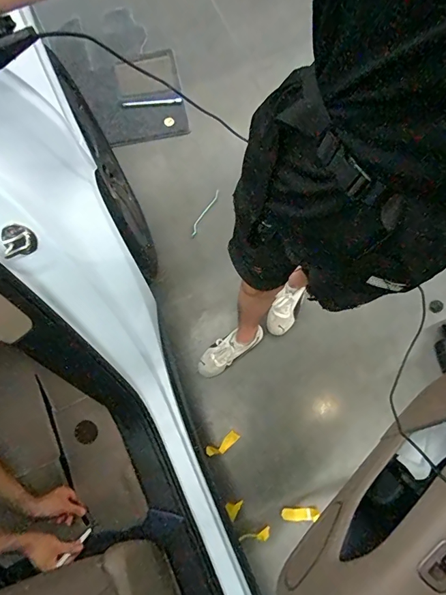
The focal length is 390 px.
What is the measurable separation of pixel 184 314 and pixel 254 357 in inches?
11.95

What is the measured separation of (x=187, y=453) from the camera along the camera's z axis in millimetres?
1083

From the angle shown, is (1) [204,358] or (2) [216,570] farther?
(1) [204,358]

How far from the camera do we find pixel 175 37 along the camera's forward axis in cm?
169.9

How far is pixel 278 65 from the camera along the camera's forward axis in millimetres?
1734

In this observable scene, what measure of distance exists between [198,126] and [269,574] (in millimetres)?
1652

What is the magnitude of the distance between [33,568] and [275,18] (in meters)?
2.114

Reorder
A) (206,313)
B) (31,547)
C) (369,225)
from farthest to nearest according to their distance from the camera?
(206,313)
(31,547)
(369,225)

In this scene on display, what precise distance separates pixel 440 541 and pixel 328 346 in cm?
94.1

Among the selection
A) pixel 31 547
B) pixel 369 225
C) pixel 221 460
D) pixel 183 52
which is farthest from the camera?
pixel 183 52

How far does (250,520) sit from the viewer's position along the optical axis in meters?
1.306

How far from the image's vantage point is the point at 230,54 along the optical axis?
5.688 feet

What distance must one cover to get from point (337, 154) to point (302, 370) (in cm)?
111.9

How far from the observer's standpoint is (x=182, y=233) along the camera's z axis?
61.14 inches

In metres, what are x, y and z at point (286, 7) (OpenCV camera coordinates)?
(0.281, -1.277, 1.726)

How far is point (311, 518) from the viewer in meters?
1.305

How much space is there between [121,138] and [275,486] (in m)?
1.399

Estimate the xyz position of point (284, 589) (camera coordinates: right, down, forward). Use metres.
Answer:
(0.124, 0.594, 0.795)

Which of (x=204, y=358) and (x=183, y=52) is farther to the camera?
(x=183, y=52)

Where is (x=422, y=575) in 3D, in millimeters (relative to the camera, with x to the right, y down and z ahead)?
(276, 384, 540)

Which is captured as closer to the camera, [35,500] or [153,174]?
[35,500]

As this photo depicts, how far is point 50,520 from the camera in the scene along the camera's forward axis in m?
0.946

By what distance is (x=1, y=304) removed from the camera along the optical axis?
0.656m
